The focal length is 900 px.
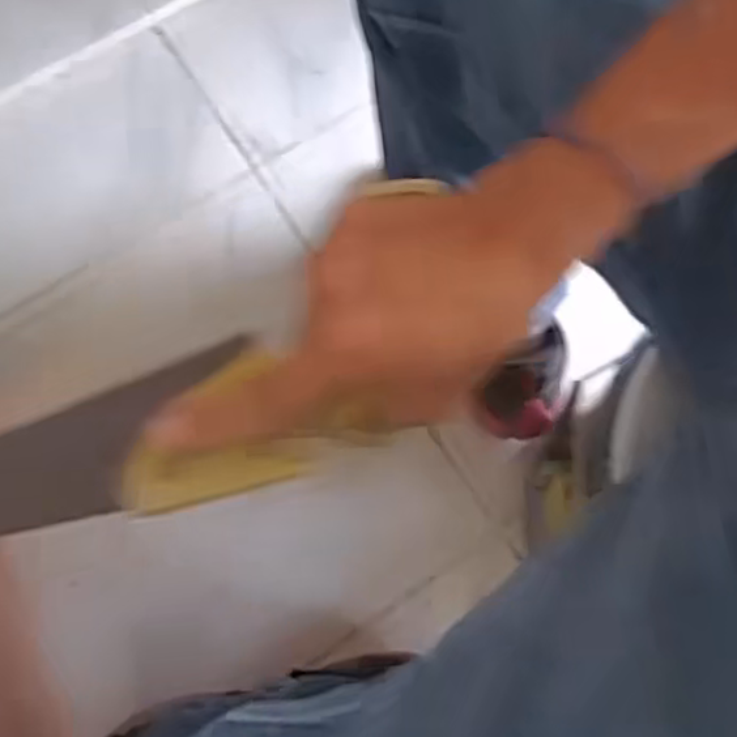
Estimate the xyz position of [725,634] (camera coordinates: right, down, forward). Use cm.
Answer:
(13.2, 9.4, 37.7)

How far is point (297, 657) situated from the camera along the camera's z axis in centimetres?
78.4

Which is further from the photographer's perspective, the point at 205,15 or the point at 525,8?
the point at 205,15

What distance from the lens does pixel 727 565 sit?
395mm

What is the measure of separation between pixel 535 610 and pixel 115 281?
56.4 cm

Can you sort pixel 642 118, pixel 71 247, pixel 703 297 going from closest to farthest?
pixel 642 118 → pixel 703 297 → pixel 71 247

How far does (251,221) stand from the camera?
2.793ft

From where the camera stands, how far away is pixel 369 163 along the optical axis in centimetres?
85.8

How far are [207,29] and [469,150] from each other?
1.394ft

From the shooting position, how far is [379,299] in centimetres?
35.3

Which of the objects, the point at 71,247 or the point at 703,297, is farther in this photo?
the point at 71,247

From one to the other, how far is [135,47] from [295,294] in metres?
0.31

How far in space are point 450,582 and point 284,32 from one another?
1.753 feet

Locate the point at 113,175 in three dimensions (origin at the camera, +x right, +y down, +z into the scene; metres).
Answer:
(-0.254, -0.192, 0.856)

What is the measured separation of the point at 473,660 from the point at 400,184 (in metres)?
0.20

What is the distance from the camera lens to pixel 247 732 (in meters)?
0.40

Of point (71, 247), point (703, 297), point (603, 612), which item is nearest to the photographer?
point (603, 612)

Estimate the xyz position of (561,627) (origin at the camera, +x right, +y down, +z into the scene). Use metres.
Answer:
(0.074, 0.097, 0.390)

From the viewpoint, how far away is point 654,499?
426 millimetres

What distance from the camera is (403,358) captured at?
355 millimetres

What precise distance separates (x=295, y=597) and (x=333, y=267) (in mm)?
494

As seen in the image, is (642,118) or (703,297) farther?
(703,297)

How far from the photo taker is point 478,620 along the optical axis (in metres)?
0.40
